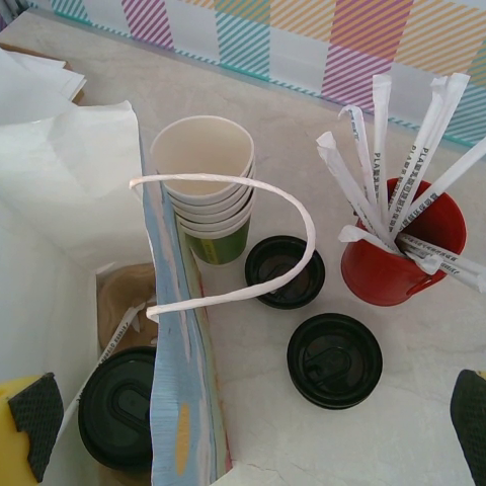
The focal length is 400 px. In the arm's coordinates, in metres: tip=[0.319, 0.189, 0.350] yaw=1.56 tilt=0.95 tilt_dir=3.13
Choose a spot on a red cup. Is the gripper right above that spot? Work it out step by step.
Red cup: pixel (381, 277)
Spot straight below the gripper: (252, 443)
Offset right in the picture ≈ 0.126 m
Offset up in the picture ≈ 0.142 m
Picture right, in the arm's axes = (cos(yaw), sin(yaw)) = (cos(1.56), sin(1.56)) = (0.011, 1.000)
Picture up, in the arm's axes = (-sin(yaw), cos(yaw)) = (-1.000, 0.011)
Move = offset right * picture right + offset up * picture up = 0.126 * (0.011, 1.000) + 0.142 * (-1.000, 0.011) = (-0.141, 0.128) m
Goal = tip + move = (0.319, 0.189) + (-0.141, 0.128) = (0.178, 0.317) m
Length of the move = sqrt((-0.141)^2 + 0.128^2) = 0.190 m
Lined up (within 0.02 m)? 0.190 >= 0.02, so no
